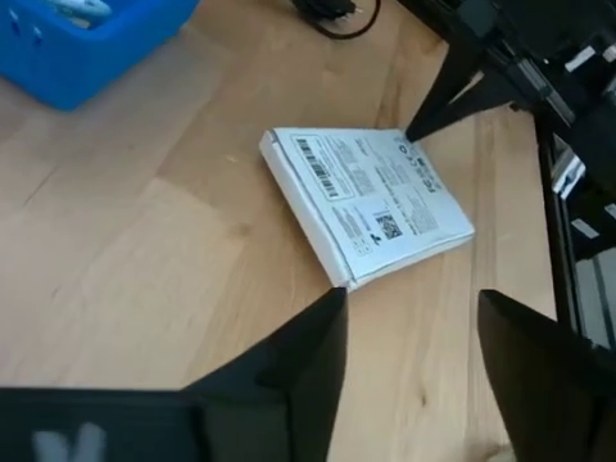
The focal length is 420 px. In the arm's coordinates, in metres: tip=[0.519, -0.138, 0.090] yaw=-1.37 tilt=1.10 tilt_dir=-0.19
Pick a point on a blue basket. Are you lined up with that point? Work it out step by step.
Blue basket: at (60, 59)
Where the gripper would land if lowered vertically: (260, 384)
Error right in the picture: about -0.104 m
Error up in the picture: about 0.082 m
Picture right, in the arm's axes = (cos(yaw), sin(yaw)) = (cos(-1.37), sin(-1.37)) = (0.199, -0.980)
Picture up, in the arm's axes = (-sin(yaw), cos(yaw)) = (0.980, 0.199)
Move = error right * picture right + error up * picture up = -0.104 * (0.199, -0.980) + 0.082 * (0.980, 0.199) = (0.060, 0.118) m
Target = tip + move = (0.519, -0.138) + (0.060, 0.118) = (0.579, -0.020) m
Length of the move = sqrt(0.060^2 + 0.118^2) = 0.132 m
Lined up (within 0.02 m)? 0.132 >= 0.02, so no
